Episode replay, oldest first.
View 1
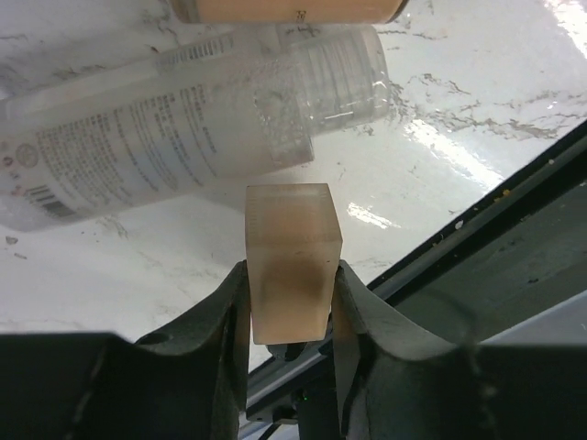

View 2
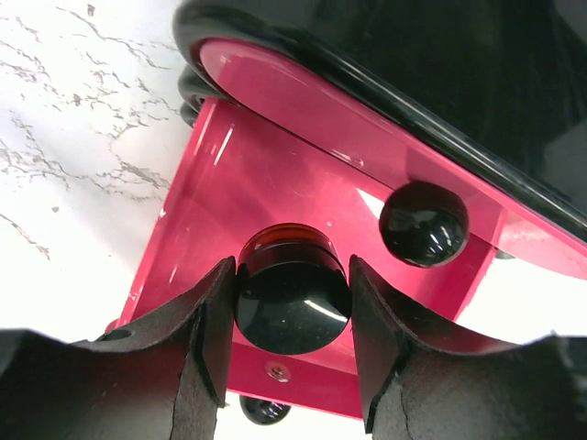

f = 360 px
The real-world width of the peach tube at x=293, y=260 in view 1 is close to 1.3 inches.
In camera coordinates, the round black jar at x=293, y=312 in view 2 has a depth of 5.0 inches.
